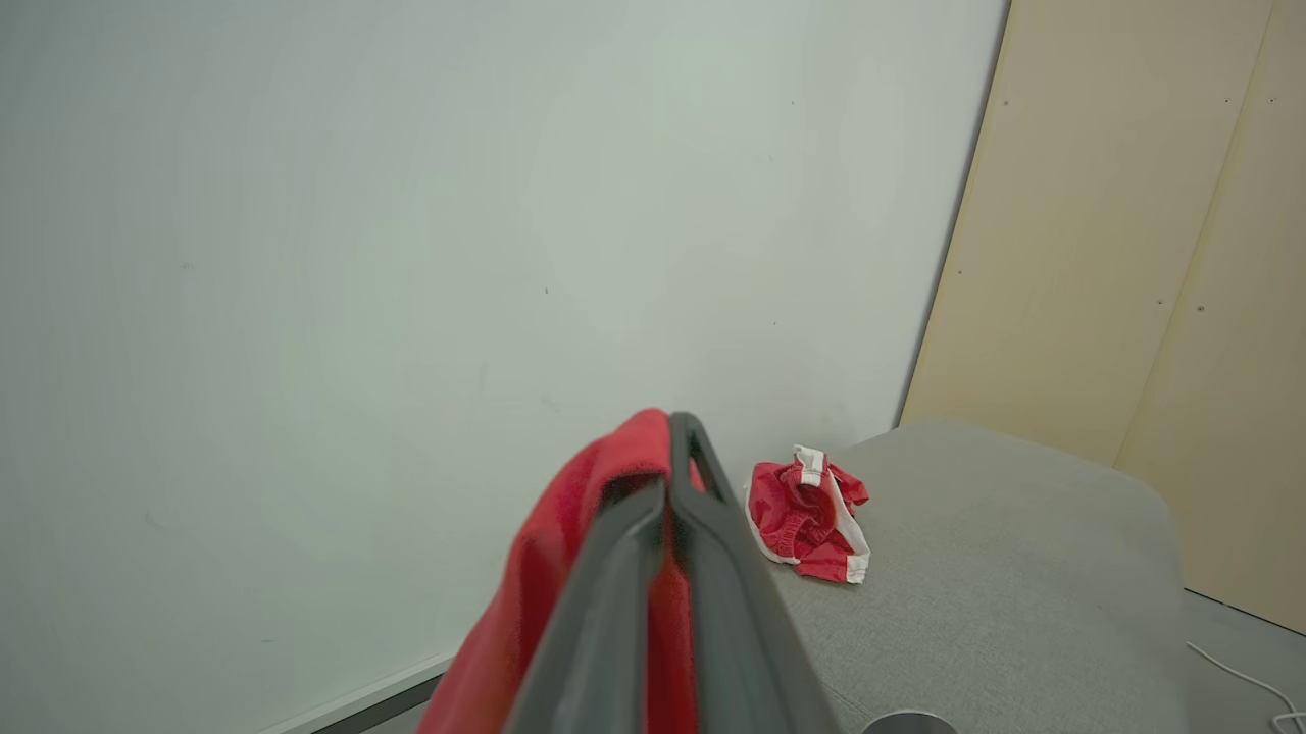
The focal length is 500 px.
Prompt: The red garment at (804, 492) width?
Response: About 122mm, judging by the image.

